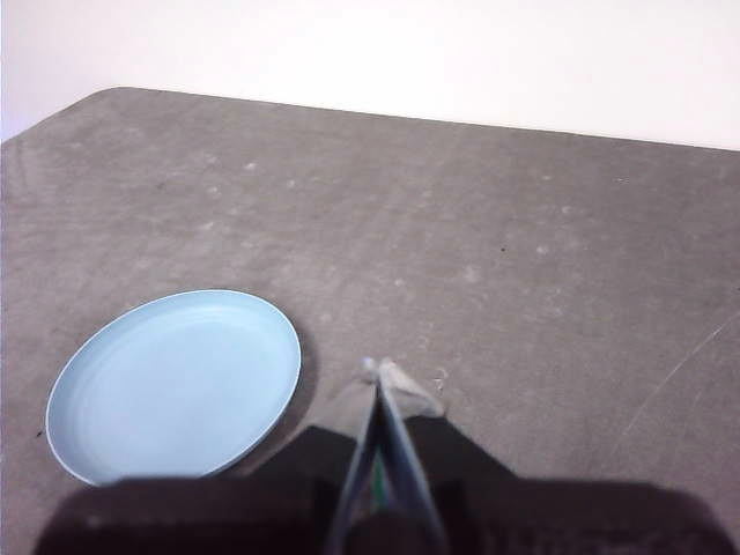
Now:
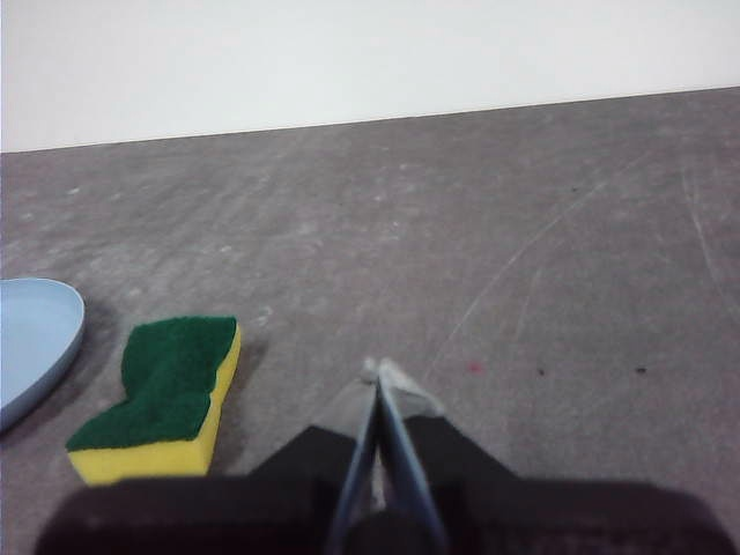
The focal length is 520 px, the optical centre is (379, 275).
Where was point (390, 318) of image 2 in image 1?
[555, 413]
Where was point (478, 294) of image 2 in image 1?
[638, 406]
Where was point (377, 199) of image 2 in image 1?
[540, 252]
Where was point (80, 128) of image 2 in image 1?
[247, 84]
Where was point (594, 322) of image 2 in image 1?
out of view
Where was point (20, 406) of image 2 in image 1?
[263, 437]
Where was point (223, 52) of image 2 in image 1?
[400, 40]
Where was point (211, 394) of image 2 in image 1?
hidden
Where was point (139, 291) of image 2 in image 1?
[329, 317]
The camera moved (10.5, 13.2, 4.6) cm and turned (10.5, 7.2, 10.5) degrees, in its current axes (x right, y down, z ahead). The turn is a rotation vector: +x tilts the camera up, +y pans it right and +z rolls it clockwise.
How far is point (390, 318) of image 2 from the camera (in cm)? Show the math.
In image 1: (555, 413)
Lens distortion: small
Corrected for the turn = (555, 413) rotated by (-10.5, -7.2, -10.5) degrees = (525, 483)
Shift in y = 483 - 318 = 165 px
Pixels from centre = 483 - 275 = 208 px
Depth = (focal length · move down - pixels from centre · move ahead) / shift = (520 · 13.2 - 208 · 4.6) / 165 = (6864 - 956.8) / 165 = 5907.2 / 165 = 35.8 cm
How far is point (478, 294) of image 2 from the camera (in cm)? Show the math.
In image 1: (638, 406)
Lens distortion: small
Corrected for the turn = (638, 406) rotated by (-10.5, -7.2, -10.5) degrees = (600, 457)
Shift in y = 457 - 294 = 163 px
Pixels from centre = 457 - 275 = 182 px
Depth = (focal length · move down - pixels from centre · move ahead) / shift = (520 · 13.2 - 182 · 4.6) / 163 = (6864 - 837.2) / 163 = 6026.8 / 163 = 37.0 cm
